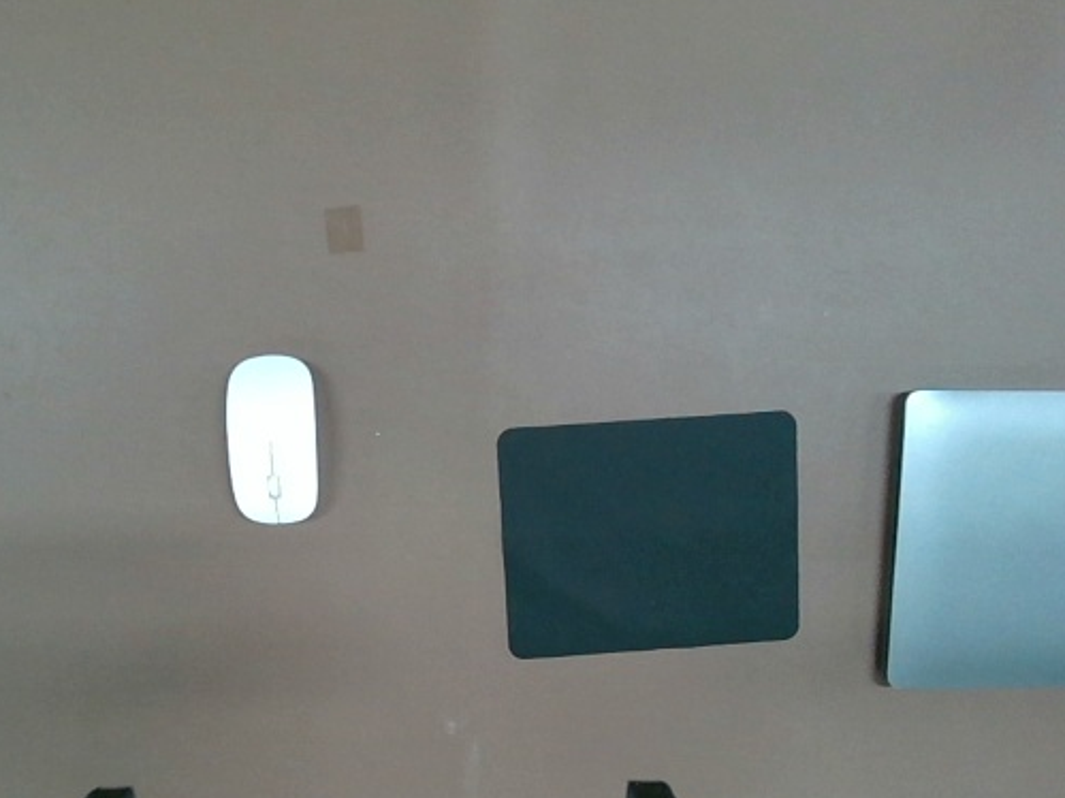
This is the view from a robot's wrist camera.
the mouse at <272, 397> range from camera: 0.551 meters
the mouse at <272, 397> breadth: 0.060 meters
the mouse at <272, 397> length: 0.114 meters
